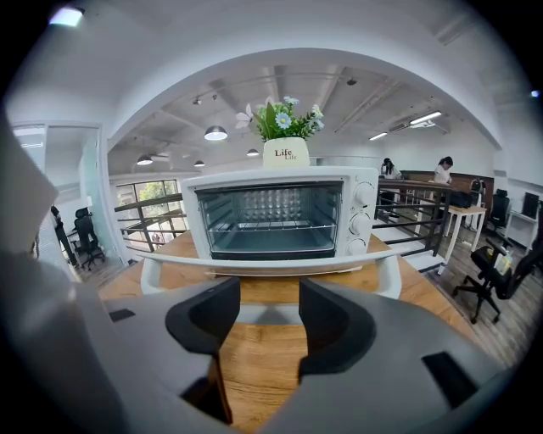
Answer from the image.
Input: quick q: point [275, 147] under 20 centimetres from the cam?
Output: No
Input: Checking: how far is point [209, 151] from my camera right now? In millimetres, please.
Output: 4959 millimetres
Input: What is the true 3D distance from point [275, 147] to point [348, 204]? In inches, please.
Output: 8.4 inches
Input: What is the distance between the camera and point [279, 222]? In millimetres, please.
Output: 496 millimetres
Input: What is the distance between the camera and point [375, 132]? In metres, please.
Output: 3.680 metres
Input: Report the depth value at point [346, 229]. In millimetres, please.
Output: 257 millimetres
